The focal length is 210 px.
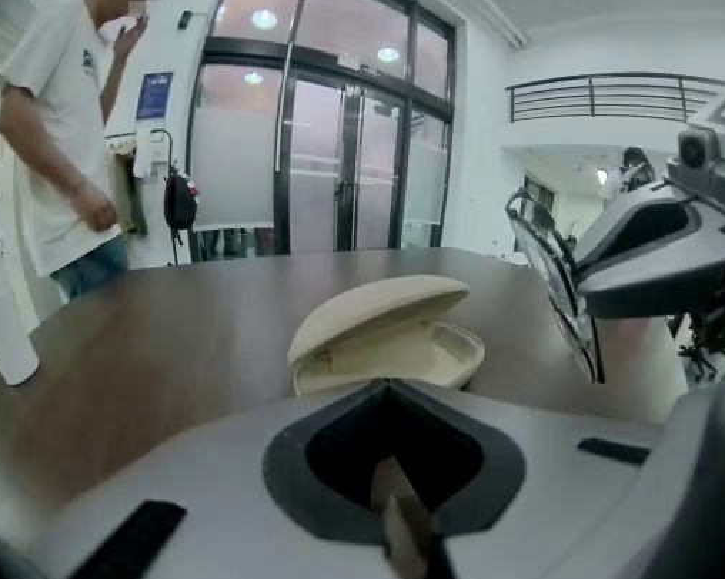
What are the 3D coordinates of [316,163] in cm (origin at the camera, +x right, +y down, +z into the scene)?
(-53.9, -139.4, 215.4)

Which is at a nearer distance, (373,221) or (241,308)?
(241,308)

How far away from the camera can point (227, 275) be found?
0.42m

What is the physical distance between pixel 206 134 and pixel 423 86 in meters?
2.84

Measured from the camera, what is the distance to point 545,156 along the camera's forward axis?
9.411 feet

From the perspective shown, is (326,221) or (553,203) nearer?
(326,221)

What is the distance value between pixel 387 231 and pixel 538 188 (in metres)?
4.49

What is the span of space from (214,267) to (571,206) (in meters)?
7.04

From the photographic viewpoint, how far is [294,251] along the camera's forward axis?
8.023 ft

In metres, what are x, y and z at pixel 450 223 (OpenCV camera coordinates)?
(1.371, -1.035, 3.102)

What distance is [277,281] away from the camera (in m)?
0.40

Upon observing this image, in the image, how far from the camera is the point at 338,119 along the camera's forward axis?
2.04 m

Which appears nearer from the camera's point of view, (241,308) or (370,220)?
(241,308)

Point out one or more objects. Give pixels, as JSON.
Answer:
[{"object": "case", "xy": [386, 334]}, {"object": "glasses", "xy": [567, 288]}]

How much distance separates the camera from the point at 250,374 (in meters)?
0.19

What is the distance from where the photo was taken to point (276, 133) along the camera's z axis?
6.046 ft

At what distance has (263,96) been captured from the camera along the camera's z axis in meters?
1.63

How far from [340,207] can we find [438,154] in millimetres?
1781
